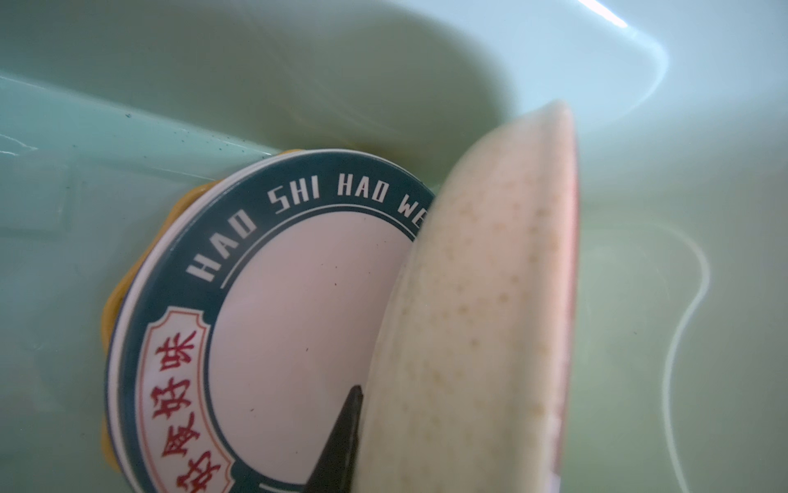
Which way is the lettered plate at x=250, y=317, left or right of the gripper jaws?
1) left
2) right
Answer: 1)
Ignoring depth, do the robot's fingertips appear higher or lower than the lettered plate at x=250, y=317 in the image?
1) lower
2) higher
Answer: 1)
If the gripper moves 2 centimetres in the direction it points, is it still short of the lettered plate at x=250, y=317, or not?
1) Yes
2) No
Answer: 1)
